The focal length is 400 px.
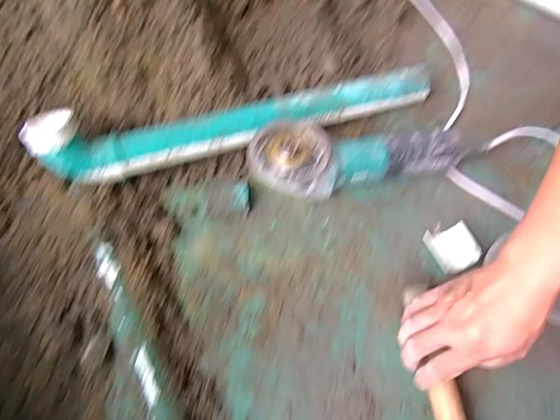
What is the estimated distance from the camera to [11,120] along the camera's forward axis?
56.4 cm

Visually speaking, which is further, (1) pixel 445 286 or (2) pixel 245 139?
(2) pixel 245 139

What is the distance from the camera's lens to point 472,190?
0.57m

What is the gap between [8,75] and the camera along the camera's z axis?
0.56 metres

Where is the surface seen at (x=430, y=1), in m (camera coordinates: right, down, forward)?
(0.261, -0.363, 0.707)

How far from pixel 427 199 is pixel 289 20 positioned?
34.1 cm

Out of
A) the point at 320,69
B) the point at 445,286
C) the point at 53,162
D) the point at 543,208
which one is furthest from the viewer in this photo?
the point at 320,69

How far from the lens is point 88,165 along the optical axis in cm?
50.3

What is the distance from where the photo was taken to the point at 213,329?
48.9 cm

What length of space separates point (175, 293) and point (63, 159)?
0.21 metres

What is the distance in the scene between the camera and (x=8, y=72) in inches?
21.95

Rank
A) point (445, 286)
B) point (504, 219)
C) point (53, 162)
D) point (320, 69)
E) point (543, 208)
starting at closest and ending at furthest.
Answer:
1. point (543, 208)
2. point (445, 286)
3. point (53, 162)
4. point (504, 219)
5. point (320, 69)

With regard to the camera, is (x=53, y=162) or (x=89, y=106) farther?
(x=89, y=106)

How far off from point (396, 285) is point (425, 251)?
6.3 cm

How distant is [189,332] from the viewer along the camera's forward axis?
1.595ft

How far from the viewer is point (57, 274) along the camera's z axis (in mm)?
480

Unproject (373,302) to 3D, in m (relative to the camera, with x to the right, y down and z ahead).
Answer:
(0.117, 0.116, 0.507)

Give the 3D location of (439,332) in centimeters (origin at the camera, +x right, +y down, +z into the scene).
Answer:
(15.7, 12.0, 39.9)

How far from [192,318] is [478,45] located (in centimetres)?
63.8

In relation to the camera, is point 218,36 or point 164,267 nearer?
point 164,267

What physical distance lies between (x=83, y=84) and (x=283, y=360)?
1.477ft

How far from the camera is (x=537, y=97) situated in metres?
0.65

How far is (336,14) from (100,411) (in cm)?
63.6
